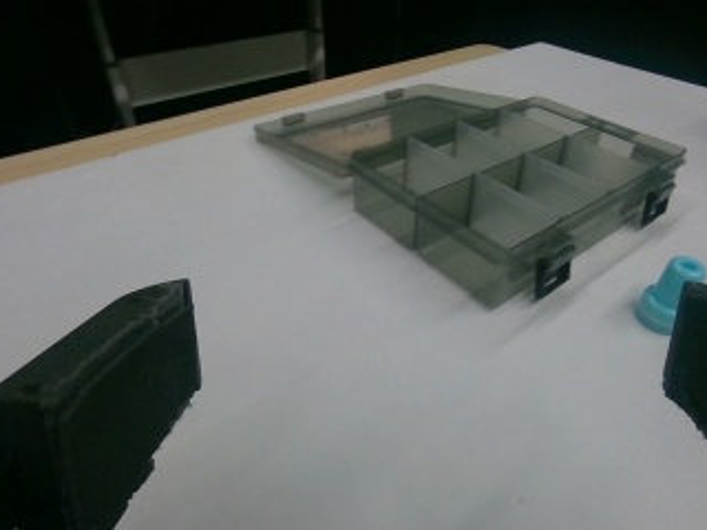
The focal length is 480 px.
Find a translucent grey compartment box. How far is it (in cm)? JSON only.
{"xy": [462, 195], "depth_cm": 29.4}
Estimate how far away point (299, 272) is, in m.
0.28
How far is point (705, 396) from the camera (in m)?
0.08
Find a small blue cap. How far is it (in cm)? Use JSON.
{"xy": [657, 308], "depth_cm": 24.8}
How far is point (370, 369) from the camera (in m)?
0.23
